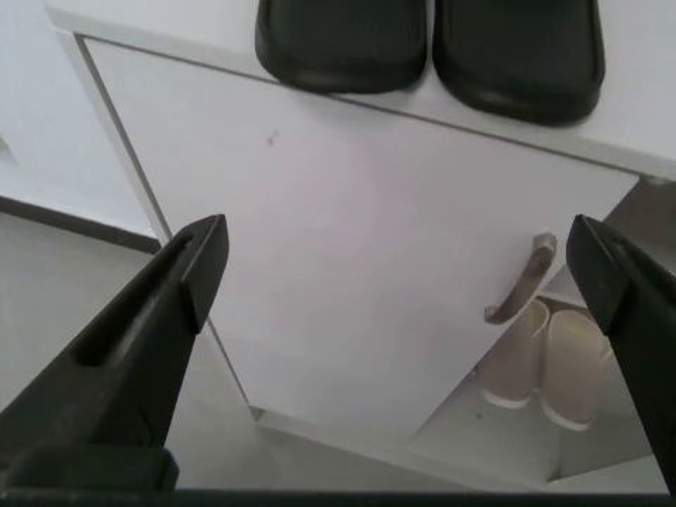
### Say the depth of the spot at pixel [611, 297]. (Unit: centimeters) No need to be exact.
10

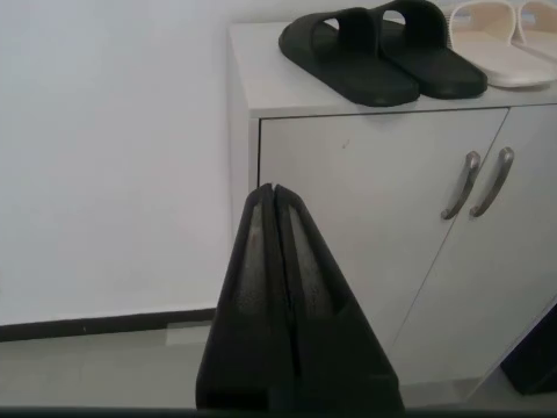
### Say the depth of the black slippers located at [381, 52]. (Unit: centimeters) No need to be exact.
37

